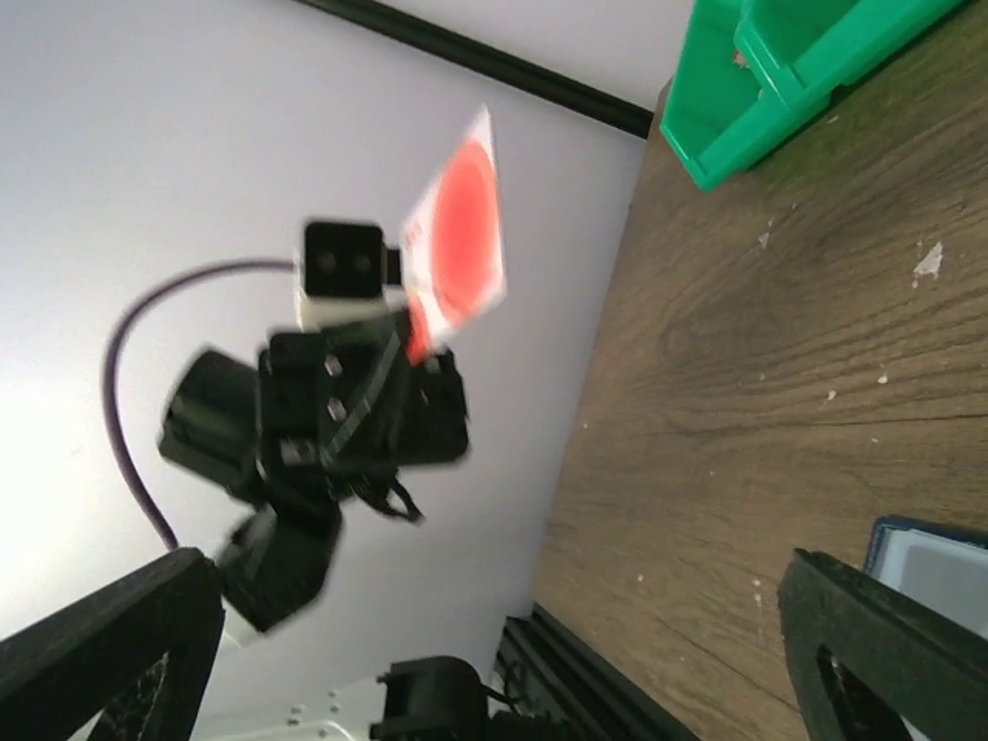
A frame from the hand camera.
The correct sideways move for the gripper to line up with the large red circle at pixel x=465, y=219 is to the left.
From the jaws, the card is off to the left as seen in the photo.
